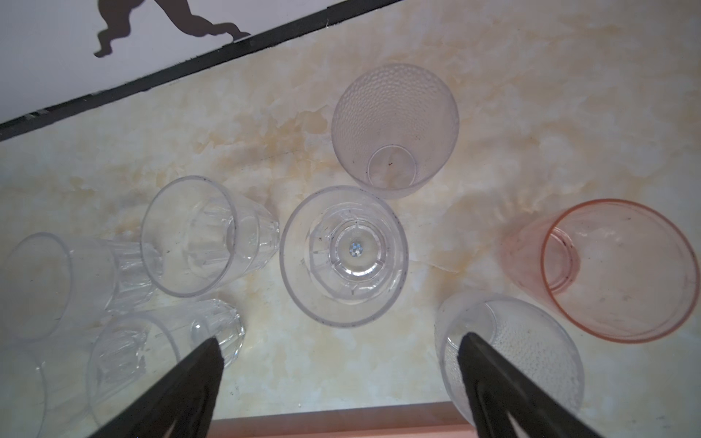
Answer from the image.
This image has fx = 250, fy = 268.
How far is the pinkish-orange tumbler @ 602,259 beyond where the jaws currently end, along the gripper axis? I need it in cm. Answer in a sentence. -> Looking down the gripper's axis, the fingertips are behind the pinkish-orange tumbler @ 602,259 by 8.9 centimeters.
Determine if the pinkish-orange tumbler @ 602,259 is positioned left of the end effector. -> No.
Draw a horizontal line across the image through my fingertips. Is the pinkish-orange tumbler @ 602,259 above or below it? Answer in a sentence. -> In the image, the pinkish-orange tumbler @ 602,259 is above the fingertips.
